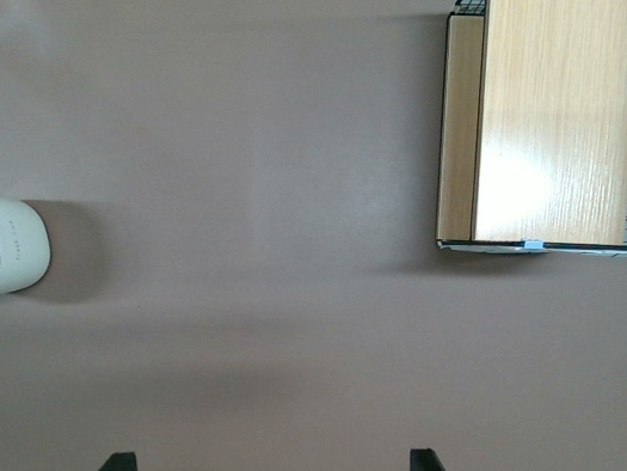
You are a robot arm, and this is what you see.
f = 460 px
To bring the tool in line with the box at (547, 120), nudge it right.
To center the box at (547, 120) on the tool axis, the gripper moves 24.3 cm right and 17.8 cm up.
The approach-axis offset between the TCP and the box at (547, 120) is 31.9 cm.
